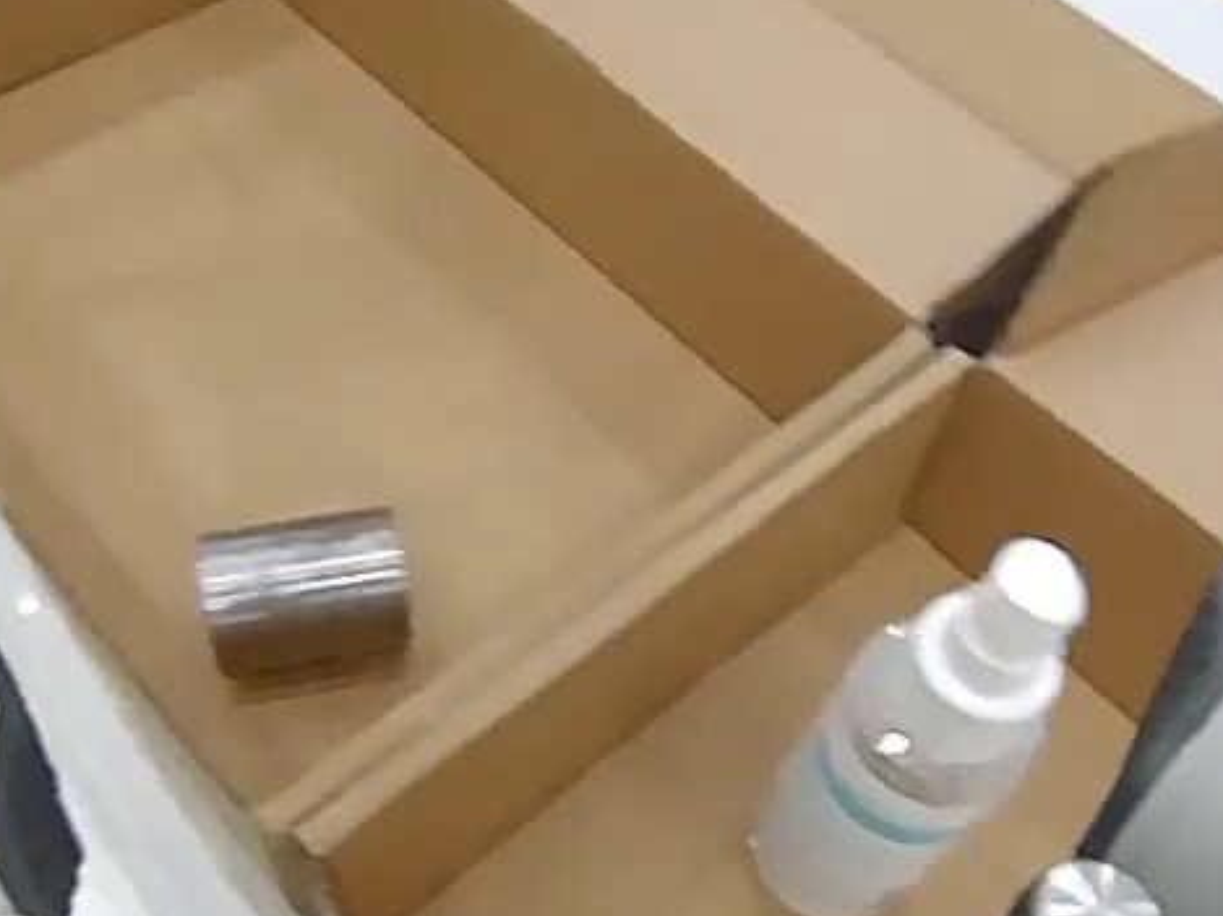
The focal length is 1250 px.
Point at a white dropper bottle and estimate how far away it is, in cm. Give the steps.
Location: (929, 737)
Edge pixels: (845, 674), (1013, 788)
Span in the image = sqrt((1013 - 845)**2 + (788 - 674)**2) = 203 px
Real span ~ 3.7 cm
Depth = focal length * real span / span in the image = 1250 * 3.7 / 203 = 22.8 cm
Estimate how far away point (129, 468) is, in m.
0.366
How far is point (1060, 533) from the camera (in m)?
0.327
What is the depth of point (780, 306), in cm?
35.7
